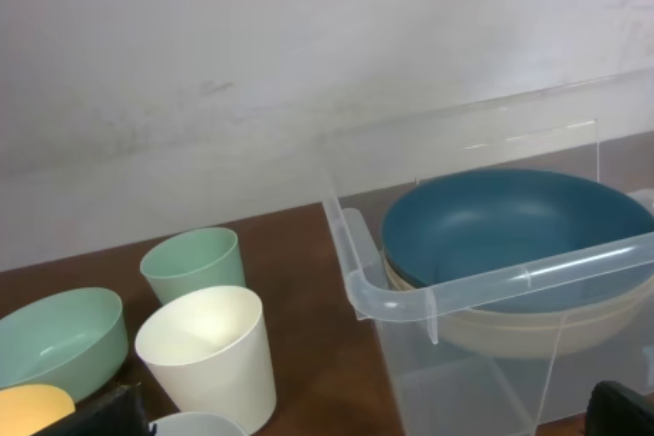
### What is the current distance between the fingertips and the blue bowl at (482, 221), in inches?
Roughly 13.8 in.

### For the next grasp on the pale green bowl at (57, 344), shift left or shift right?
The pale green bowl at (57, 344)? left.

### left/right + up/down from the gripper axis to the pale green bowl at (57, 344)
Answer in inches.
The gripper should go 11.3 in left and 7.6 in down.

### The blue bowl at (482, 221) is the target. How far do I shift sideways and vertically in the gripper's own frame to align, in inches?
In the gripper's frame, pointing the fingers straight at the blue bowl at (482, 221) calls for a shift of 4.0 in right and 3.7 in down.

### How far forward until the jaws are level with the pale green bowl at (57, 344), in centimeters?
26.2 cm from the fingertips.

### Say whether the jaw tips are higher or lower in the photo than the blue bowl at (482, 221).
In the photo, the jaw tips appear lower than the blue bowl at (482, 221).

